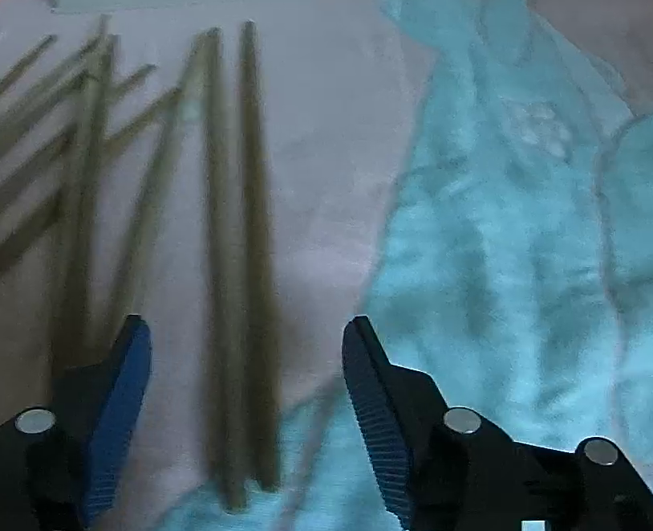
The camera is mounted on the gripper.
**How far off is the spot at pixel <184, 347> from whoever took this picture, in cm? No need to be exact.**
15 cm

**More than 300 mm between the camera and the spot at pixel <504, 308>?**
no

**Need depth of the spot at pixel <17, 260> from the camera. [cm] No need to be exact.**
16 cm

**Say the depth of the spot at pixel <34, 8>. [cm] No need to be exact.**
28 cm

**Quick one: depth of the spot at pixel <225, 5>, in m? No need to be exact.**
0.27 m

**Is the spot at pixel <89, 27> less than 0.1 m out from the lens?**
no

